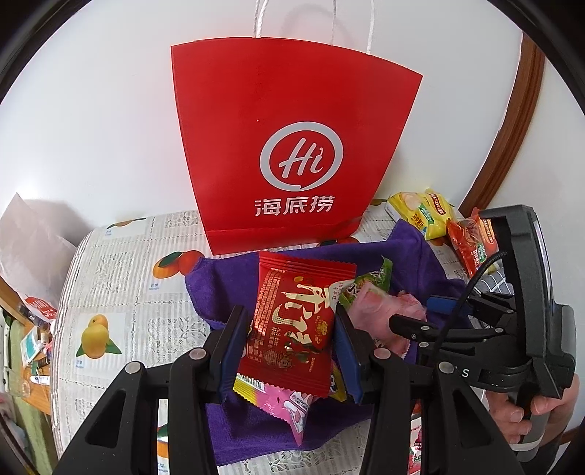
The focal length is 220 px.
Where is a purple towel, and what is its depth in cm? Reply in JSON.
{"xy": [242, 431], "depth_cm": 14.8}
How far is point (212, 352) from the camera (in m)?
0.08
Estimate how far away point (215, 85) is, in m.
0.13
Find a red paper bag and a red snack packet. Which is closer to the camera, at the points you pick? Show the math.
Red paper bag: at (291, 129), depth ≈ 17.6 cm
Red snack packet: at (291, 330), depth ≈ 10.8 cm
Compare the depths: 10.8 < 17.6
Closer to the camera: red snack packet
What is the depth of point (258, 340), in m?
0.11
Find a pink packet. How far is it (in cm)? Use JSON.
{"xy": [372, 307], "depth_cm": 21.3}
